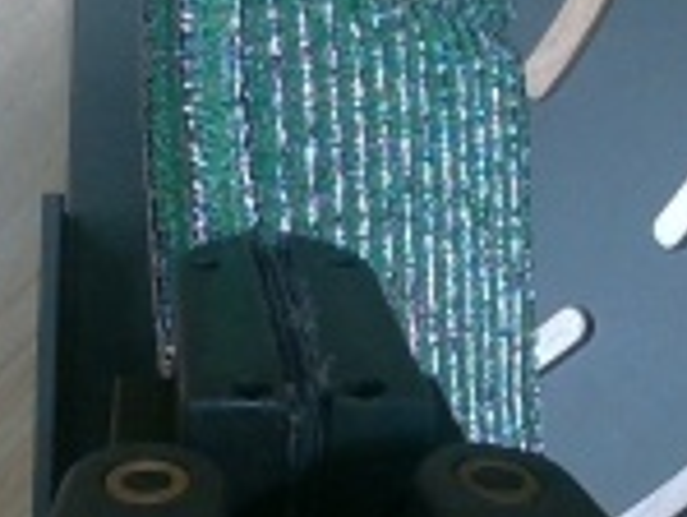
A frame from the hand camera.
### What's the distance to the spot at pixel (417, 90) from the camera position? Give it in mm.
It's 165 mm away.

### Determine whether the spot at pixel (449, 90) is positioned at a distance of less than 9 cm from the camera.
No

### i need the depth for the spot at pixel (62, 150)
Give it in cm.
Depth: 19.0 cm.

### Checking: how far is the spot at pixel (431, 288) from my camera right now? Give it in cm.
Somewhere near 15.8 cm.

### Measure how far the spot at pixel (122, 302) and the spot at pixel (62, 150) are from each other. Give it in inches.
Approximately 1.3 in.

